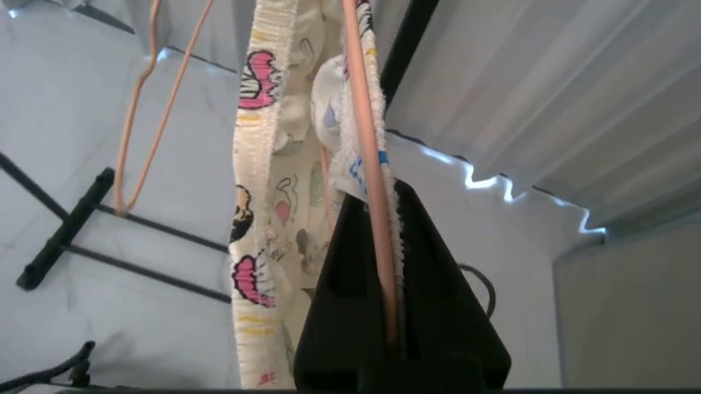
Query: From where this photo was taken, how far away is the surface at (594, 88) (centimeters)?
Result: 104.5 centimeters
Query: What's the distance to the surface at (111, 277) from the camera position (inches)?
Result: 40.1 inches
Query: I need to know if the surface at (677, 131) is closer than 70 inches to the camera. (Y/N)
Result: Y
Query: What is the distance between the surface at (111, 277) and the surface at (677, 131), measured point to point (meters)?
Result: 1.770 meters
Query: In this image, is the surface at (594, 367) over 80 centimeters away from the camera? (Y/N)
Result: Y
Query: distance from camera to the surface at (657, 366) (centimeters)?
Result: 96.2 centimeters
